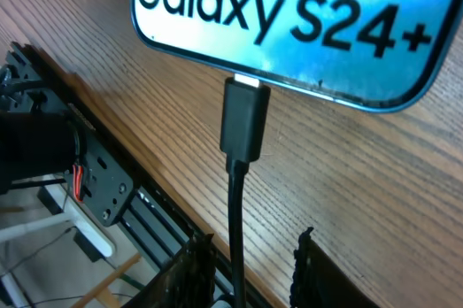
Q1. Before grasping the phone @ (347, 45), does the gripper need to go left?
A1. no

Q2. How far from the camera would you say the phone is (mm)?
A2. approximately 53 mm

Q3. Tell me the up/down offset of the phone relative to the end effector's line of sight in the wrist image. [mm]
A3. 66 mm up

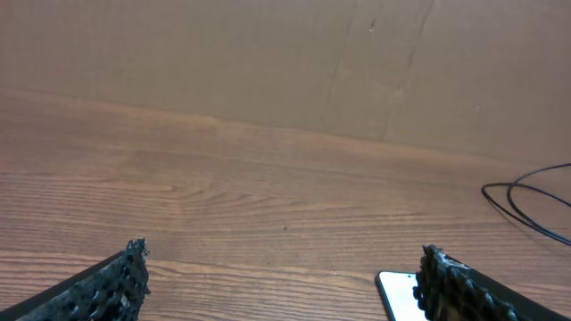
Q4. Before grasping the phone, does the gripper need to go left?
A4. no

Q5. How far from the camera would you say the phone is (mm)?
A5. approximately 309 mm

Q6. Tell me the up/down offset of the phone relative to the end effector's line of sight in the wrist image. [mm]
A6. 180 mm down

